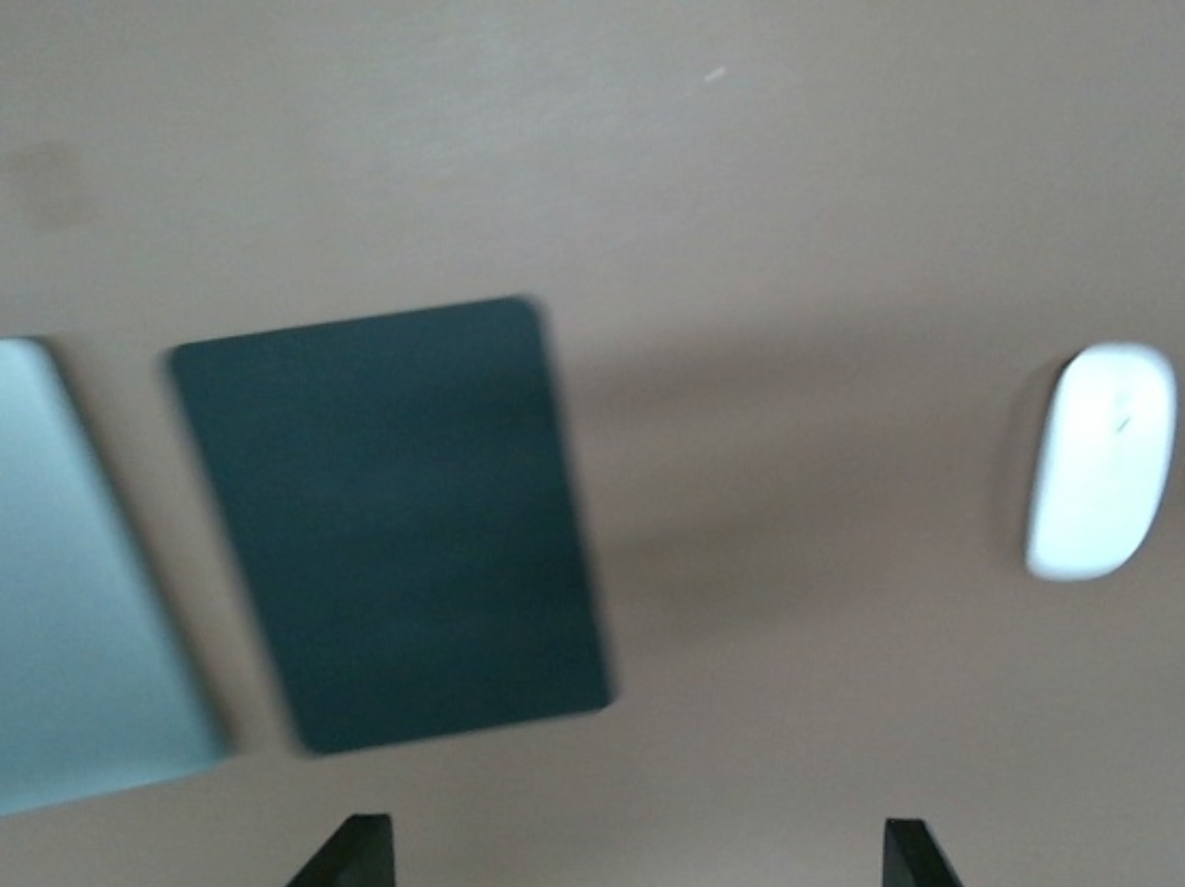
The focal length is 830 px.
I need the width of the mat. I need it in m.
0.156
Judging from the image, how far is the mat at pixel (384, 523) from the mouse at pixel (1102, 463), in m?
0.338
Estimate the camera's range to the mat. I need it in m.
0.382
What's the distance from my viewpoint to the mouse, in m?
0.393
